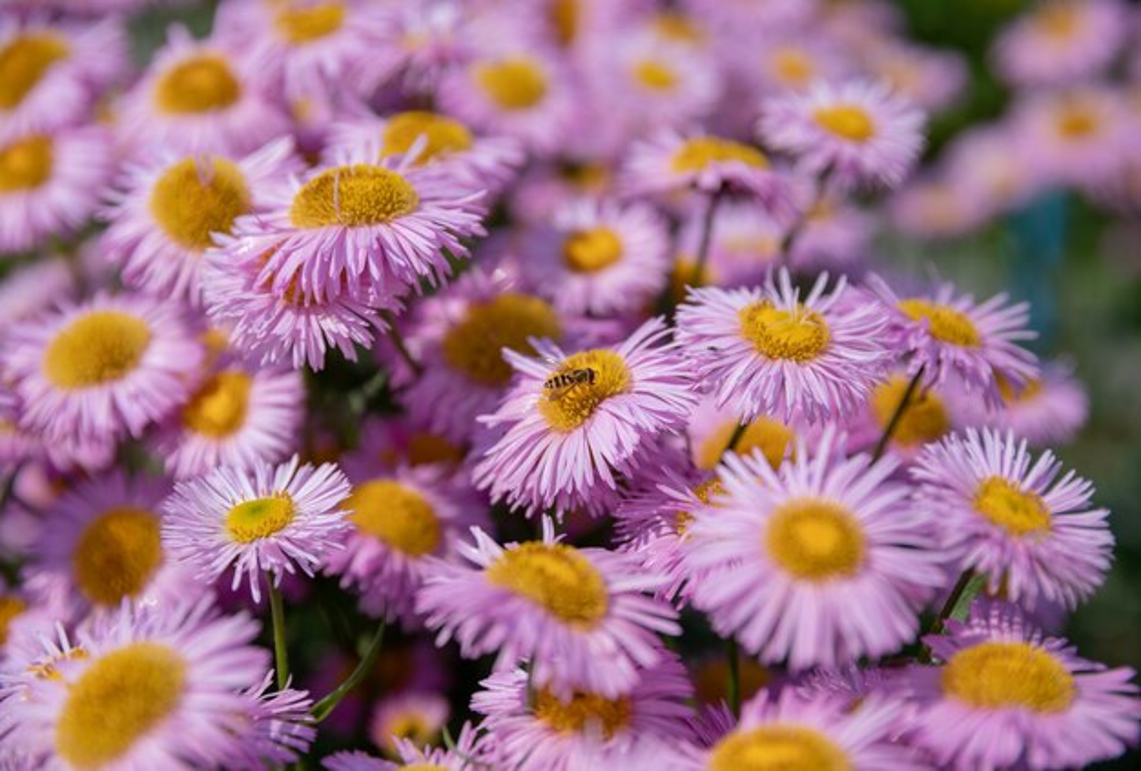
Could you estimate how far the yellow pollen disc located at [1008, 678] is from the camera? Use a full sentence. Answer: Seen from the camera, the yellow pollen disc located at [1008, 678] lies at a depth of 226 mm.
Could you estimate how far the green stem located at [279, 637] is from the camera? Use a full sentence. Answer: Seen from the camera, the green stem located at [279, 637] lies at a depth of 247 mm.
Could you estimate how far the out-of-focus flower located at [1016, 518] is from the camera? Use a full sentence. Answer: Seen from the camera, the out-of-focus flower located at [1016, 518] lies at a depth of 236 mm.
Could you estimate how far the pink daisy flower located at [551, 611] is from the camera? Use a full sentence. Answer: Seen from the camera, the pink daisy flower located at [551, 611] lies at a depth of 224 mm.
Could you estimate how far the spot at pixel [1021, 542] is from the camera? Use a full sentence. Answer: Seen from the camera, the spot at pixel [1021, 542] lies at a depth of 234 mm.
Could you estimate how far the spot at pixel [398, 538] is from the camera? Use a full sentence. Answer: Seen from the camera, the spot at pixel [398, 538] lies at a depth of 279 mm.
